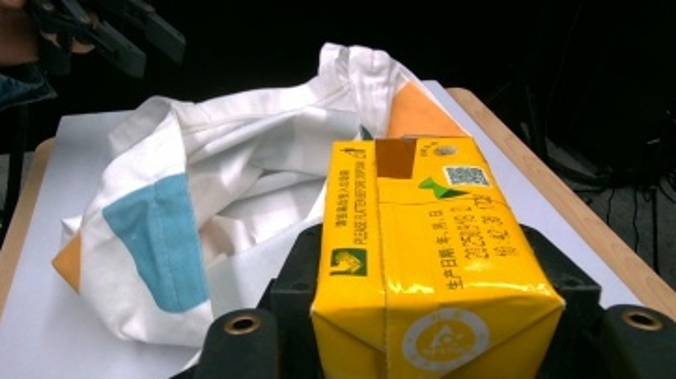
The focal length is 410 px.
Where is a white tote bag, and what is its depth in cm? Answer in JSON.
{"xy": [204, 206], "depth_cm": 34.7}
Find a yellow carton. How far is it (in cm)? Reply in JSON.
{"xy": [437, 307], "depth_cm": 6.5}
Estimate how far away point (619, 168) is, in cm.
155.2
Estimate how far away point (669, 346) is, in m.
0.061
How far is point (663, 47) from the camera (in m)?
1.255
